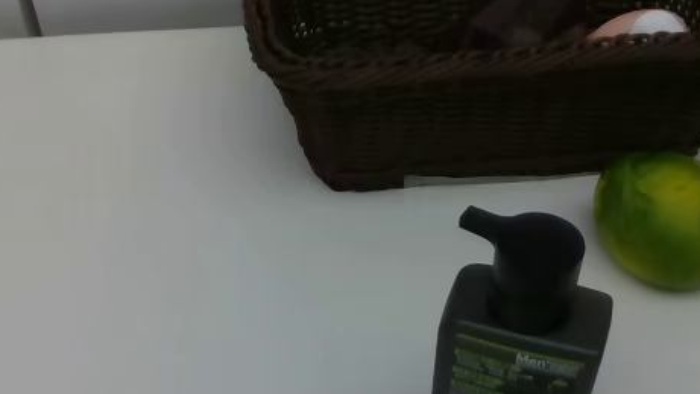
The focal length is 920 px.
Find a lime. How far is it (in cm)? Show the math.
Pixel: (670, 219)
Opposite edges: (670, 154), (670, 288)
Apparent size = 288 - 154 = 134 px
Physical size: about 6.9 cm
Distance from the camera = focal length * physical size / apparent size = 920 * 6.9 / 134 = 47.4 cm
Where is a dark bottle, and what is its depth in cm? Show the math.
Pixel: (523, 330)
Opposite edges: (439, 330), (598, 361)
Apparent size = sqrt((598 - 439)^2 + (361 - 330)^2) = 162 px
Physical size: about 6.1 cm
Distance from the camera = focal length * physical size / apparent size = 920 * 6.1 / 162 = 34.6 cm
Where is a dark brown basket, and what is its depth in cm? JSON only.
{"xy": [346, 25], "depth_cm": 61.1}
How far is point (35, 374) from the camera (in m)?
0.45
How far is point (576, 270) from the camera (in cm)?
33.1
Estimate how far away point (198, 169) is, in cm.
55.0
